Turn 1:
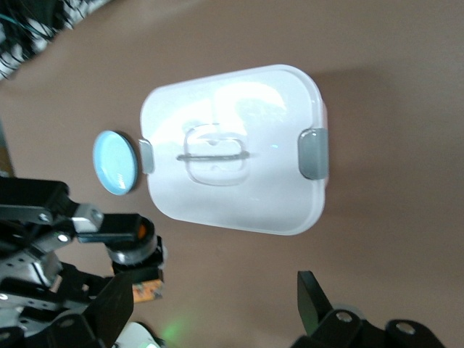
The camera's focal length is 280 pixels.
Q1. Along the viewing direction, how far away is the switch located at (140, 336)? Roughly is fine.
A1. 90 cm.

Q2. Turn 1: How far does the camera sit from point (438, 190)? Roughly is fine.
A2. 42 cm.

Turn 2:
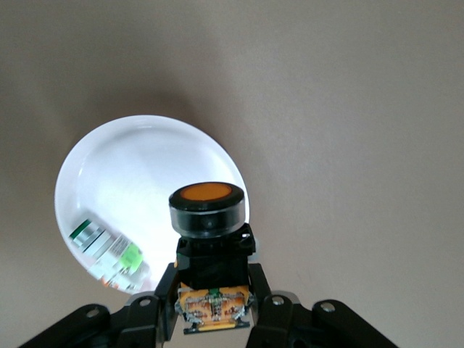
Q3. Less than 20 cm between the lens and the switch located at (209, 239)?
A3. Yes.

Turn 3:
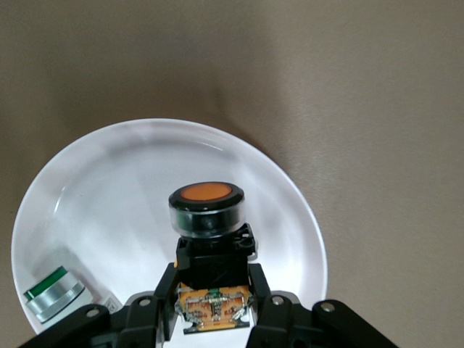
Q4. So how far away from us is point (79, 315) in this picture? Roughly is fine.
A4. 11 cm.

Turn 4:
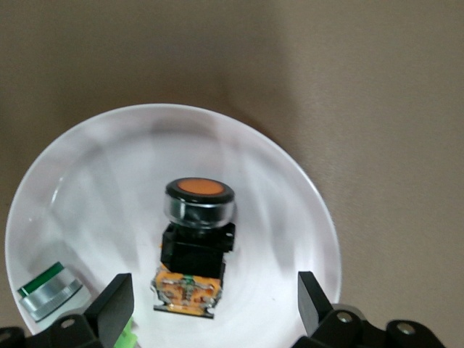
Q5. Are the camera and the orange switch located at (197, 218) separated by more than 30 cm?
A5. No.

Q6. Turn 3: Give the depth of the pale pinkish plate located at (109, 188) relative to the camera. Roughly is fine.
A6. 17 cm.

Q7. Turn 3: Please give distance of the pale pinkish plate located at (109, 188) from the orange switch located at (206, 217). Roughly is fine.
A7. 8 cm.

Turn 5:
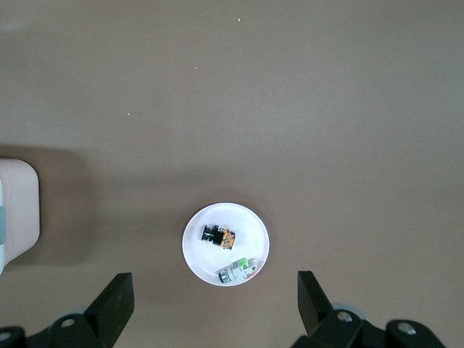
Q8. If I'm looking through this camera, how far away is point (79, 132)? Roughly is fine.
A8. 58 cm.

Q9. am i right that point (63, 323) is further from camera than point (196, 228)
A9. No.

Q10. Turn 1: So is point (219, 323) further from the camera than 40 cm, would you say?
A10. Yes.

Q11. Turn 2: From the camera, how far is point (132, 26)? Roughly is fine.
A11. 24 cm.

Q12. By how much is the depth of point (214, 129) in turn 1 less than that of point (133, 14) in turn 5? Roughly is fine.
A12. 12 cm.

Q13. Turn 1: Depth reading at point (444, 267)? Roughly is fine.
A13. 44 cm.

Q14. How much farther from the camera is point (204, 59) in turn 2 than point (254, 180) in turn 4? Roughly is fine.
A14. 9 cm.

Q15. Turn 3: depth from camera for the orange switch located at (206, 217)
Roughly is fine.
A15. 12 cm.

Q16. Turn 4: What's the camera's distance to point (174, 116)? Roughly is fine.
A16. 14 cm.

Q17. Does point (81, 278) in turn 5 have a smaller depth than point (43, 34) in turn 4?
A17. No.

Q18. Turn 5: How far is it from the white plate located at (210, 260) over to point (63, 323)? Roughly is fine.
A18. 53 cm.

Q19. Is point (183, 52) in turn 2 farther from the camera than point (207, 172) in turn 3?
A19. Yes.

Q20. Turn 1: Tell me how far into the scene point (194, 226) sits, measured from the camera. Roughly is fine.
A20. 70 cm.

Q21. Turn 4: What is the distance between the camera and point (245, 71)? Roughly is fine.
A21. 15 cm.

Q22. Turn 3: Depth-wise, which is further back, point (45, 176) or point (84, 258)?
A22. Point (84, 258).

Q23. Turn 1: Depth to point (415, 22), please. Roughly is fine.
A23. 40 cm.

